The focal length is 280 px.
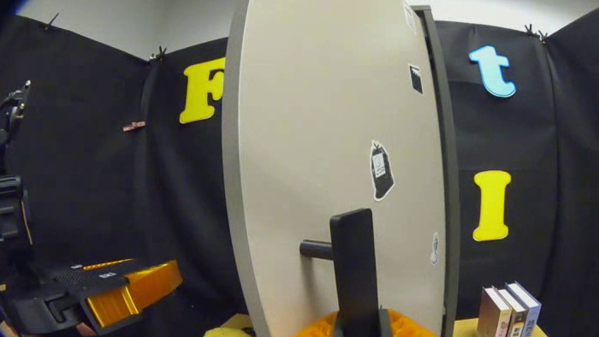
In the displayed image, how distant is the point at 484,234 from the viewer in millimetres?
805

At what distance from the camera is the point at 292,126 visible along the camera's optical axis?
0.151m

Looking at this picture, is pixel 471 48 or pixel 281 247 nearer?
pixel 281 247

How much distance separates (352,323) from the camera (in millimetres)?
110

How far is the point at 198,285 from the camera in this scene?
93.2 cm

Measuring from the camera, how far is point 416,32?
1.053ft

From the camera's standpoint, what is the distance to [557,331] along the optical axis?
493mm

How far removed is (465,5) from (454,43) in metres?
0.347

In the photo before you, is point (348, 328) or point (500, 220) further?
point (500, 220)

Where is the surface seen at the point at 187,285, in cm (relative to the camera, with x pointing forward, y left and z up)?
(92.6, 46.4, -49.4)

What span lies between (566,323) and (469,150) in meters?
0.884

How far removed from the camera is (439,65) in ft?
1.090

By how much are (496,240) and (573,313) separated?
486mm

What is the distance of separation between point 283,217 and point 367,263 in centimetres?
5.1

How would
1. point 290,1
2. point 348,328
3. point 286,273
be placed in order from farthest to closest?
point 290,1 > point 286,273 > point 348,328

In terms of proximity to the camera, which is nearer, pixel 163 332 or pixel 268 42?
pixel 268 42

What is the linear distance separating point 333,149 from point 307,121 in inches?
1.08

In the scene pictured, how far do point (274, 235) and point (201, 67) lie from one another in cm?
110.2

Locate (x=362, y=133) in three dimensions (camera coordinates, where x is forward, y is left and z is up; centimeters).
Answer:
(19.8, -4.6, 3.0)

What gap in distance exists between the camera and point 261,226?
0.129m

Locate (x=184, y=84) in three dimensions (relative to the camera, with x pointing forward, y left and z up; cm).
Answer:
(103.2, 49.7, 39.7)

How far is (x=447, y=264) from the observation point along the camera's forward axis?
30.6 cm

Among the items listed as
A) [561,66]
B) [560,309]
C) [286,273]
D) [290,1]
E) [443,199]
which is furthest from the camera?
[561,66]
